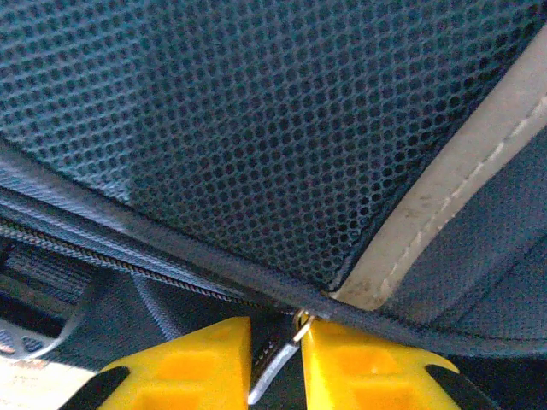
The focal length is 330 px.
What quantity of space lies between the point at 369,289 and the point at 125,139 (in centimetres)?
6.5

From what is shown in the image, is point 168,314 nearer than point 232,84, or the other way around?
point 232,84

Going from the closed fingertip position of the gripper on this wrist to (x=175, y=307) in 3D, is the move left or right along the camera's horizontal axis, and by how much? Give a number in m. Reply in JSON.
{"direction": "left", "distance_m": 0.032}

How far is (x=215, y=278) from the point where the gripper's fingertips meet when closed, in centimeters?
2.8

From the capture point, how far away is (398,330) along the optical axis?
7.2 centimetres

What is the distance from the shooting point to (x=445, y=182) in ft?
0.226

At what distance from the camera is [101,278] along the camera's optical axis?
104mm

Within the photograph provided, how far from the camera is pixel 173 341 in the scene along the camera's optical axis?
7.5 cm

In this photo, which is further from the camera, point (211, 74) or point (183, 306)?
point (183, 306)

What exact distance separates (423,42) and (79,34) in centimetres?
7.1

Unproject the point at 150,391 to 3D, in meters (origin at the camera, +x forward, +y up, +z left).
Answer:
(0.058, -0.033, 0.022)

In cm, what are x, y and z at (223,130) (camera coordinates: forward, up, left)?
(7.5, 1.7, 1.2)

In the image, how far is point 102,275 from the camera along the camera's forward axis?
0.104 metres

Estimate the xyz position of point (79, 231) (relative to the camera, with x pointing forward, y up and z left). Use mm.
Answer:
(75, -6, 44)

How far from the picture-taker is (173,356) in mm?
70

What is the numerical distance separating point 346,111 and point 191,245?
45mm

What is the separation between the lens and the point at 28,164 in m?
0.064

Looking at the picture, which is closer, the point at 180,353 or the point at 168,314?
the point at 180,353

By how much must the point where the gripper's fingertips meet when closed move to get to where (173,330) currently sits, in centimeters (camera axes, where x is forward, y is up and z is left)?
(1.5, -0.5, 3.4)

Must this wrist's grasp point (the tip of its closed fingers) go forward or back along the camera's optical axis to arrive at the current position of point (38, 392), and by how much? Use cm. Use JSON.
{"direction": "forward", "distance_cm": 4.0}

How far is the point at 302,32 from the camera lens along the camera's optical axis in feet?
0.224

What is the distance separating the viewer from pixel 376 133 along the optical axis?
0.073m

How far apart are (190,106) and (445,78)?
5.5cm

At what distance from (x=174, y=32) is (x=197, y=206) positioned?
38mm
